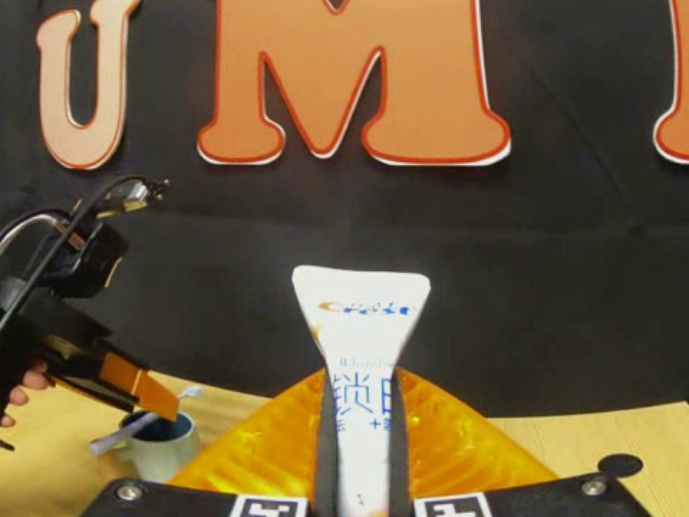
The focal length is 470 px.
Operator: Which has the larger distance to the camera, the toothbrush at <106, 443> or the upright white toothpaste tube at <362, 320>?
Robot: toothbrush
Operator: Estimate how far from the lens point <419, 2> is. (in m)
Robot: 0.378
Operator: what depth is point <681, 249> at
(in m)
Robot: 0.377
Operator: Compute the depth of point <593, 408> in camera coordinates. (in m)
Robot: 0.487
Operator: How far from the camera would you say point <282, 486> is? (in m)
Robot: 0.089
